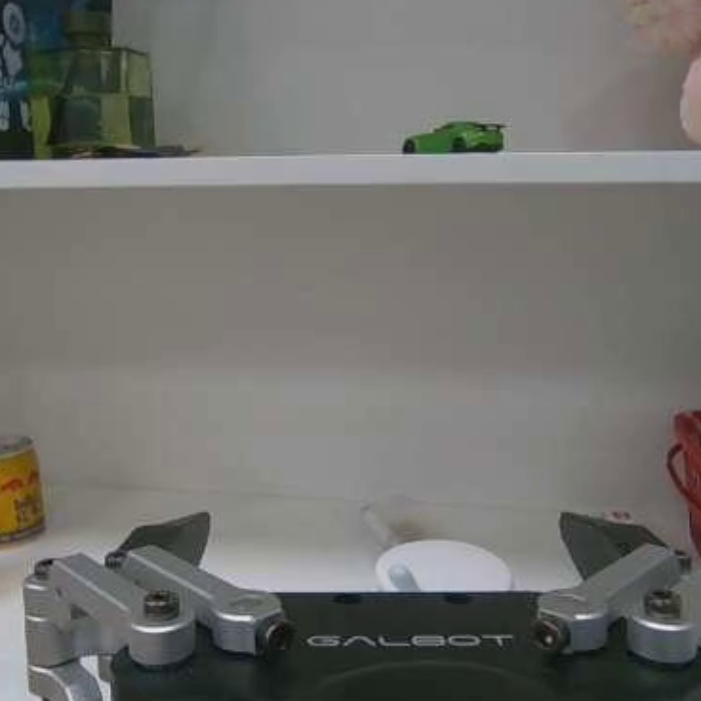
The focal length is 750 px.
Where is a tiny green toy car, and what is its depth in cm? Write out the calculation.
Position in the image: (452, 136)
Endpoints: (408, 138), (503, 138)
Apparent size = 503 - 408 = 95 px
Real size ~ 7.3 cm
Distance = focal length * real size / apparent size = 750 * 7.3 / 95 = 57.6 cm
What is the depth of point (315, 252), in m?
0.734
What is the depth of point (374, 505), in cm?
75.6
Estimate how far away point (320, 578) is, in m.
0.640
